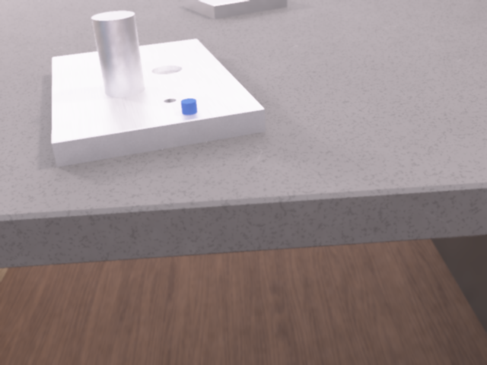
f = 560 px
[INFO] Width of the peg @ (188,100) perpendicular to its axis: 1 centimeter
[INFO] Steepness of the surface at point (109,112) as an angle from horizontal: 0°
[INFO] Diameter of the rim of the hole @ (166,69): 2 centimeters
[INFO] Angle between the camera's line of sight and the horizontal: 28°
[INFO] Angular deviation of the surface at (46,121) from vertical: 90°
